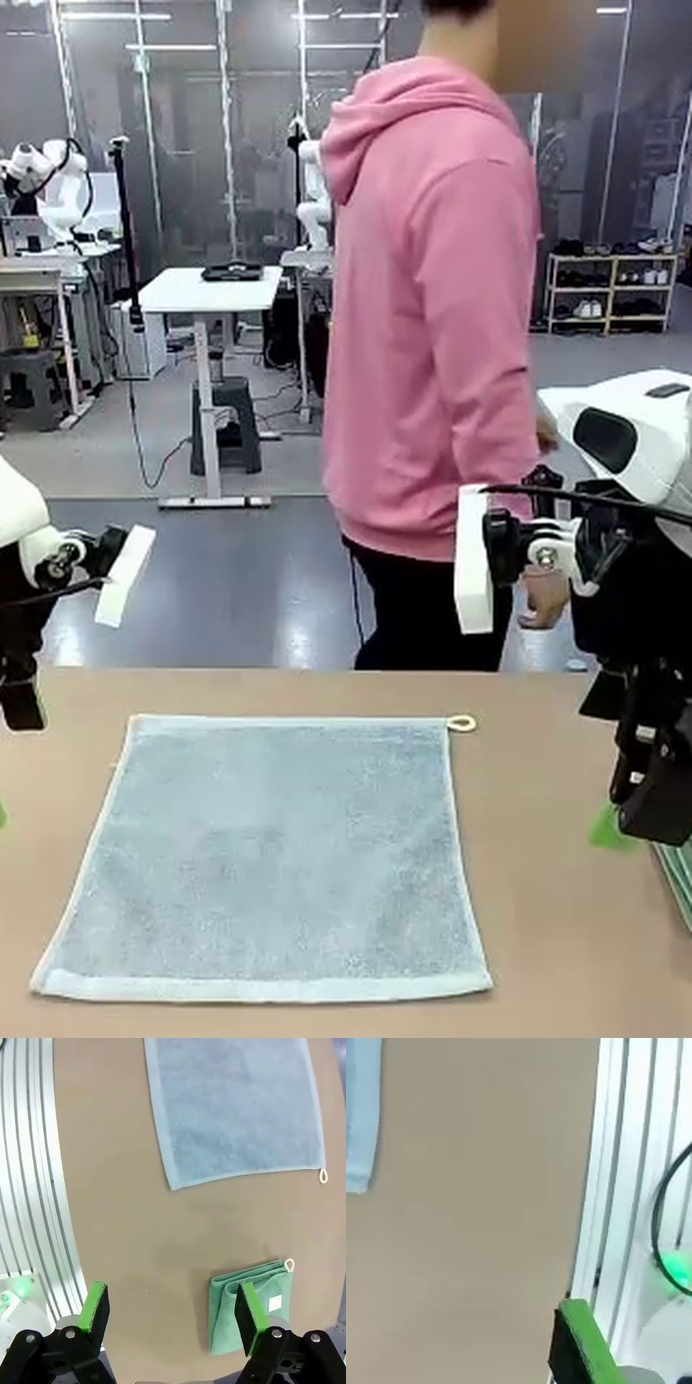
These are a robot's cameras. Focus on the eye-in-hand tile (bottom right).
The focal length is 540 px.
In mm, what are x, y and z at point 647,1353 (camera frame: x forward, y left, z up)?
(577, -145, -155)

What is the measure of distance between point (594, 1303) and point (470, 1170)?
0.942ft

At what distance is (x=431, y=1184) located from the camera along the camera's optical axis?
361 mm

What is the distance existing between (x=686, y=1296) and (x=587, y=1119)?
0.982 feet

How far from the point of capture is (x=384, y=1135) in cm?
34.3

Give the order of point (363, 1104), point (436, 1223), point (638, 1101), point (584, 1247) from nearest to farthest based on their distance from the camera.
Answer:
point (363, 1104)
point (436, 1223)
point (638, 1101)
point (584, 1247)

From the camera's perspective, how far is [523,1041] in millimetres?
341

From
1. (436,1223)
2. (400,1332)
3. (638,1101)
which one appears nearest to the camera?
(436,1223)

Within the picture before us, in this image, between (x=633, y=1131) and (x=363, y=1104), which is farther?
(x=633, y=1131)

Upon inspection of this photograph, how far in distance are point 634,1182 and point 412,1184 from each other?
26.7cm

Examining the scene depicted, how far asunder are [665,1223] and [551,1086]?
271mm

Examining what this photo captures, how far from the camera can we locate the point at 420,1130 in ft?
1.137

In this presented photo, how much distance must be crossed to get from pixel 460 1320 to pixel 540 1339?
6.7 centimetres

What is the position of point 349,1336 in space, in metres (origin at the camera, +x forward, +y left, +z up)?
(0.389, 0.124, -0.097)

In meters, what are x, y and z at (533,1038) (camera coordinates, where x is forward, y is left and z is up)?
(0.341, -0.012, 0.110)

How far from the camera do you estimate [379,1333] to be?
393mm

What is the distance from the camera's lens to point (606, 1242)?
1.854 ft

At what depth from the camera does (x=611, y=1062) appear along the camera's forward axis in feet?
1.641

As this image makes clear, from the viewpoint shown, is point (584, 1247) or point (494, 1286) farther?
point (584, 1247)

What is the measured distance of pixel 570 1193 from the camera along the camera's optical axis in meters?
0.383

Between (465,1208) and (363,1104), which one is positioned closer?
(363,1104)

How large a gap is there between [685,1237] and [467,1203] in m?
0.306

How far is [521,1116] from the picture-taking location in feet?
1.174
